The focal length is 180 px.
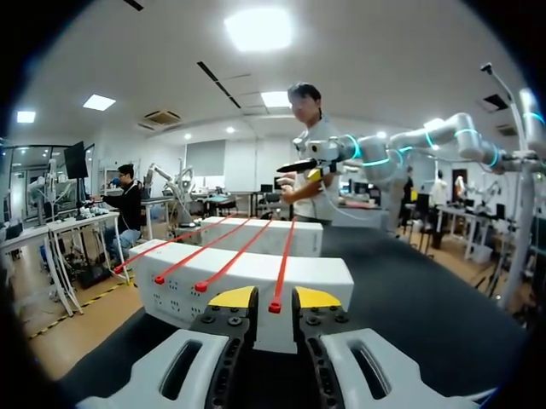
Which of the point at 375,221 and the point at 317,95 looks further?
the point at 375,221

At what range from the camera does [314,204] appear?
1040 mm

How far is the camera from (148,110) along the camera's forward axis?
2.534m

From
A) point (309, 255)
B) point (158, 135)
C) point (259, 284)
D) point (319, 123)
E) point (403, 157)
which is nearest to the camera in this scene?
point (259, 284)

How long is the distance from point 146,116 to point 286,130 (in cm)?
355.4

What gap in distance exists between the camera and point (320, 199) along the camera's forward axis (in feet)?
3.361

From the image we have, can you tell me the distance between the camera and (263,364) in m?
0.151

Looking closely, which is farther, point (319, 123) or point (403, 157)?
point (319, 123)

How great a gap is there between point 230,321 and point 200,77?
2956 mm

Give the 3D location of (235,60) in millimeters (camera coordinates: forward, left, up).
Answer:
(1691, 544, 1937)

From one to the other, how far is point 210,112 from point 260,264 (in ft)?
13.250

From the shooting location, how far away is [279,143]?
4.885 meters

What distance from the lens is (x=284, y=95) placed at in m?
2.726

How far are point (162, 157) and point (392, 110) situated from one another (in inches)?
239.53

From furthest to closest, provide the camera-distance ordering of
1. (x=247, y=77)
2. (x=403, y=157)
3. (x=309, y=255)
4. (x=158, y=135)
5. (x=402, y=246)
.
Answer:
1. (x=158, y=135)
2. (x=247, y=77)
3. (x=403, y=157)
4. (x=402, y=246)
5. (x=309, y=255)

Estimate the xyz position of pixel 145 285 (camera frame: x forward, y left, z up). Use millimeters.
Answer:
(183, 179, -102)

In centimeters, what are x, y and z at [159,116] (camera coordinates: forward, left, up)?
(293.4, 255.5, 206.0)

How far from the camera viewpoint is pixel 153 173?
2233mm

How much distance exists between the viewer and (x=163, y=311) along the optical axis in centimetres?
18.7

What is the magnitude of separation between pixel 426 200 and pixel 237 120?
404.2 cm

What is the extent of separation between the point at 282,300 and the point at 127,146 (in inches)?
204.69

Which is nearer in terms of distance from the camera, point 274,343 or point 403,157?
point 274,343

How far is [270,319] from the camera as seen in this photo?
0.162m
